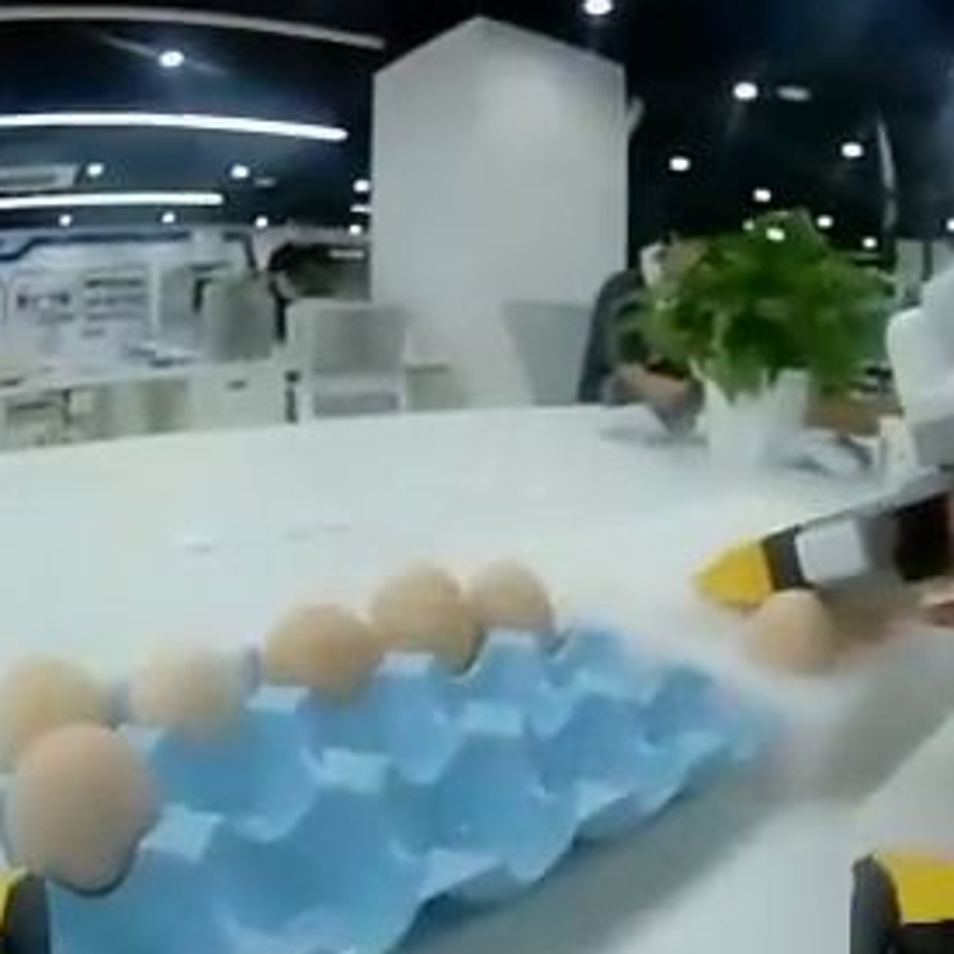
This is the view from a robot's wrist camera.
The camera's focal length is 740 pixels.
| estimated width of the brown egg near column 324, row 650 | 1.4 inches |
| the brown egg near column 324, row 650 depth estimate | 9.5 inches |
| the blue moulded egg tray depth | 6.9 inches |
